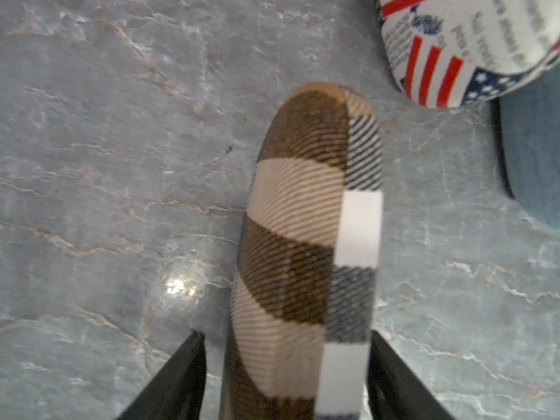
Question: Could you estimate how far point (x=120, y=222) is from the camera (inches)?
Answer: 4 inches.

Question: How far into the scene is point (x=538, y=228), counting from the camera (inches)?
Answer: 5 inches.

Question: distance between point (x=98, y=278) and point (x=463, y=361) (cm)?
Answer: 18 centimeters.

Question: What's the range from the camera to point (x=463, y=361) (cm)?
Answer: 13 centimeters.

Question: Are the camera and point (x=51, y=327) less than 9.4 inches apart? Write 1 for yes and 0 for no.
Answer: 1

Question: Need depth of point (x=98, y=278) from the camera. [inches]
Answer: 4 inches.

